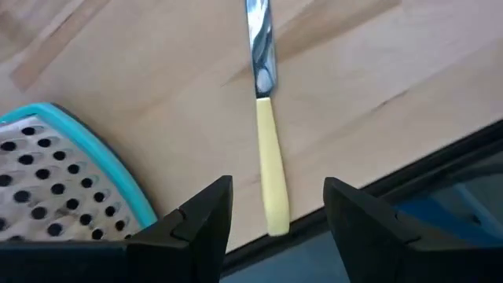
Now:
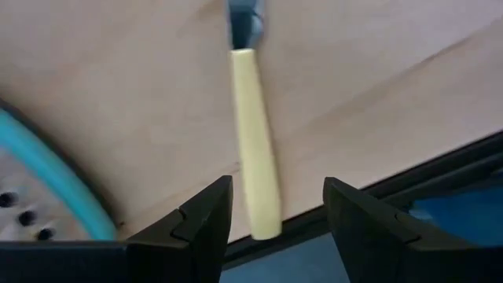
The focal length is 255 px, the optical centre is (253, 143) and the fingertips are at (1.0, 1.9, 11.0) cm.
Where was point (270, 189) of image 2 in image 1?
[281, 194]
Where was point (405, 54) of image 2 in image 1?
[369, 99]
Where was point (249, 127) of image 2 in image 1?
[267, 148]
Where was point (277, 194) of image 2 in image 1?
[286, 198]
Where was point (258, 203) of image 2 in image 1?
[272, 207]
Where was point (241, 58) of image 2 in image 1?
[261, 104]
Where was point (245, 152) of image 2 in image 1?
[264, 166]
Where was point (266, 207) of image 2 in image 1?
[278, 209]
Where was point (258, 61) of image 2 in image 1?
[273, 105]
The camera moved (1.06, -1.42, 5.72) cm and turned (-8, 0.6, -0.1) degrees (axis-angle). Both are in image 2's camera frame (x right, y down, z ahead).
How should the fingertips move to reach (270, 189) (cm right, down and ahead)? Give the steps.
Same point in image 1: (281, 194)
Lens distortion: small
Without the rotation = (281, 194) rotated by (8, -0.6, 0.1) degrees = (278, 158)
Shift in y = 158 - 189 = -31 px
Pixels from centre = 158 - 143 = 15 px
Depth = (focal length × move down - pixels from centre × move ahead) / shift = (255 × (-1.42) - 15 × 5.72) / (-31) = (-362.1 - 85.8) / (-31) = -447.9 / (-31) = 14.4 cm
Right of the camera = (x - centre x) × depth / focal length = (270 - 253) × 14.4 / 255 = 1.0 cm
Down from the camera = (y - centre y) × depth / focal length = (189 - 143) × 14.4 / 255 = 2.6 cm
From the fingertips = (right, down, depth) - fingertips = (1.0, 2.6, 14.4) - (1.0, 1.9, 11.0) = (0.0, 0.7, 3.4) cm
Between the fingers? no
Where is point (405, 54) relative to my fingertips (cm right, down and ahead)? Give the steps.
Same point in image 1: (369, 99)
Lens distortion: small
Without the rotation = (369, 99) rotated by (8, -0.6, 0.1) degrees = (370, 62)
Shift in x = 370 - 405 = -35 px
Pixels from centre = 370 - 253 = 117 px
Depth = (focal length × move right - pixels from centre × move ahead) / shift = (255 × 1.06 - 117 × 5.72) / (-35) = (270.3 - 669.24) / (-35) = -398.94 / (-35) = 11.4 cm
Right of the camera = (x - centre x) × depth / focal length = (405 - 253) × 11.4 / 255 = 6.8 cm
Down from the camera = (y - centre y) × depth / focal length = (54 - 143) × 11.4 / 255 = -4.0 cm
From the fingertips = (right, down, depth) - fingertips = (6.8, -4.0, 11.4) - (1.0, 1.9, 11.0) = (5.8, -5.9, 0.4) cm
Between the fingers? no
